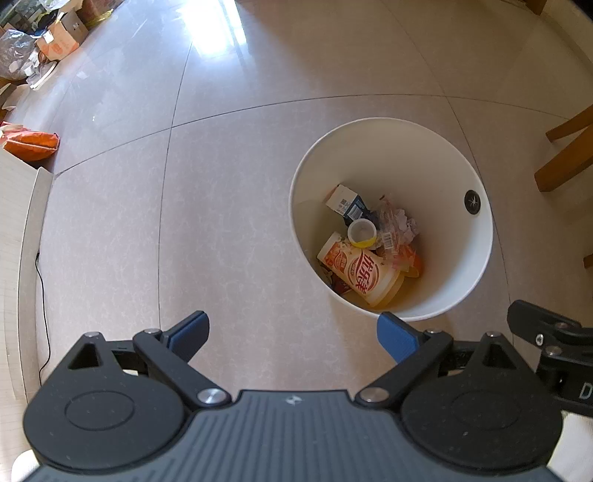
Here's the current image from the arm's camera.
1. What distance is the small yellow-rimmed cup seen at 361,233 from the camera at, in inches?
I'd say 16.9 inches.
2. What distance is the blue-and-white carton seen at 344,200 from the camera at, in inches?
I'd say 16.5 inches.
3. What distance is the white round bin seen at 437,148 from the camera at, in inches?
I'd say 12.0 inches.
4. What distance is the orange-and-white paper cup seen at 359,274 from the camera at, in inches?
I'd say 16.4 inches.
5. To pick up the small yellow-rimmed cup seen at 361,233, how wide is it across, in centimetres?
My estimate is 4.8 centimetres.
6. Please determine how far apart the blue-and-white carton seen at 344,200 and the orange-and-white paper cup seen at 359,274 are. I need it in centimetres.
roughly 11.7 centimetres
